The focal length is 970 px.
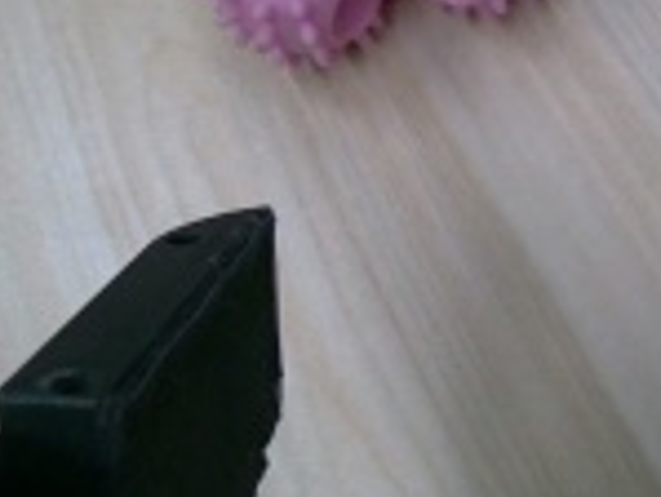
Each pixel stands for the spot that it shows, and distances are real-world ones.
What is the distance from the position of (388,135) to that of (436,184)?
1.2 centimetres

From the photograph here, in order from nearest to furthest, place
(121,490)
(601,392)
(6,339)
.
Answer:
1. (121,490)
2. (601,392)
3. (6,339)

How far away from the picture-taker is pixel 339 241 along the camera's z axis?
0.160 meters

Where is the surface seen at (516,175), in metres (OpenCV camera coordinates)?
(0.030, -0.012, 0.154)

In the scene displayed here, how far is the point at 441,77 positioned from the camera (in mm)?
162

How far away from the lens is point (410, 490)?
0.483 feet

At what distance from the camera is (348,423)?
6.00 inches

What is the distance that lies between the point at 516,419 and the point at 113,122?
8.7cm

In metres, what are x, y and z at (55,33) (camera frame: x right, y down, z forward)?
(-0.049, -0.039, 0.185)

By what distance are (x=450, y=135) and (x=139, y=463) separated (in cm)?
10.0

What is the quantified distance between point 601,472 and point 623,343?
0.064 ft

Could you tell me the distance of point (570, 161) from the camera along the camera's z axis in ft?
0.500

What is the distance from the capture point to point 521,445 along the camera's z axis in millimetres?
144

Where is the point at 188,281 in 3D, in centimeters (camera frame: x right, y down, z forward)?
(-1.1, 0.3, 8.4)

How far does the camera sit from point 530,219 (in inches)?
5.98

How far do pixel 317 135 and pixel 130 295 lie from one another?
87 mm

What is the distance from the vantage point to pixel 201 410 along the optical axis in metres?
0.080

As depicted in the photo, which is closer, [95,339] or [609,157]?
[95,339]

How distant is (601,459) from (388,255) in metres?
0.046

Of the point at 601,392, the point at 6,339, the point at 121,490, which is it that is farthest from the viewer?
the point at 6,339

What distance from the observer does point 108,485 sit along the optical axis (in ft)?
0.226

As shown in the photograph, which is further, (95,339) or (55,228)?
(55,228)

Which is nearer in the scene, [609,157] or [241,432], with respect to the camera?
[241,432]
